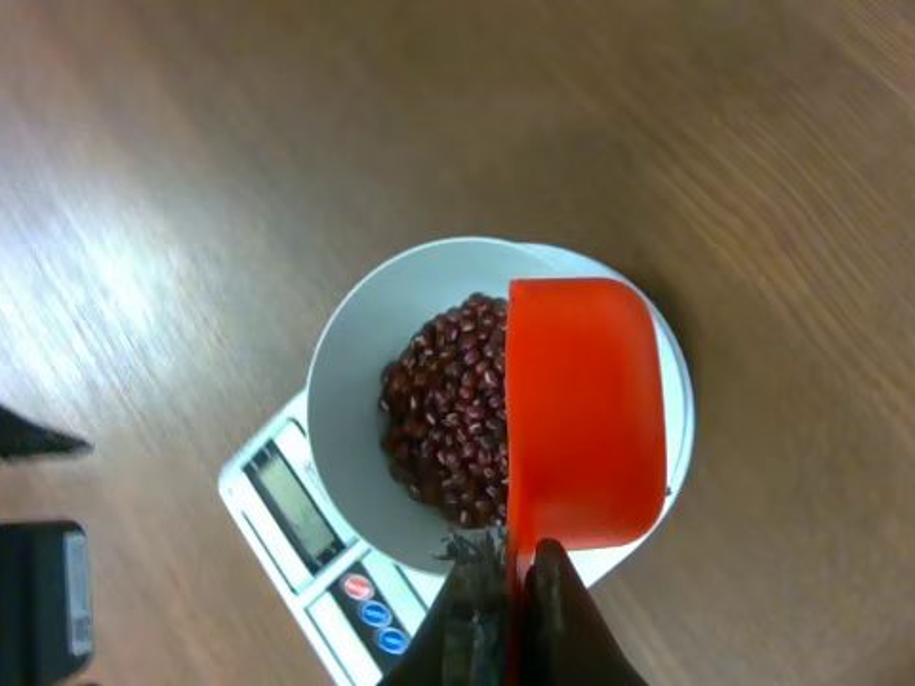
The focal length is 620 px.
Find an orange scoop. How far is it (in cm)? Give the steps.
Pixel: (582, 368)
Edge pixels: (510, 431), (664, 430)
Size in the image = √((664 - 510)² + (431 - 430)²) = 154 px
Actual size ≈ 2.8 cm
Depth = focal length · actual size / size in the image = 620 · 2.8 / 154 = 11.3 cm
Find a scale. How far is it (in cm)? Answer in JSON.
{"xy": [359, 599], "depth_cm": 28.7}
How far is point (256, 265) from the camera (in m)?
0.35
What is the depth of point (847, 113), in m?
0.29
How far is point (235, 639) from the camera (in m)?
0.32
